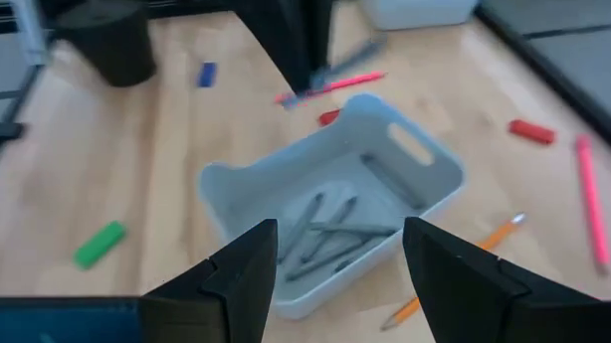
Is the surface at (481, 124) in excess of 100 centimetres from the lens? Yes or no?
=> no
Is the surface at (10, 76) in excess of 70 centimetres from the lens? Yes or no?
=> no
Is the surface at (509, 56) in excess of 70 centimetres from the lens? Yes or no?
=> no
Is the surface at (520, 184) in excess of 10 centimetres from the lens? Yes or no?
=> yes
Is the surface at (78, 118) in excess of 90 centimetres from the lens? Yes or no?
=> no
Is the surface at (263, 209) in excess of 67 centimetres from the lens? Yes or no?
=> no
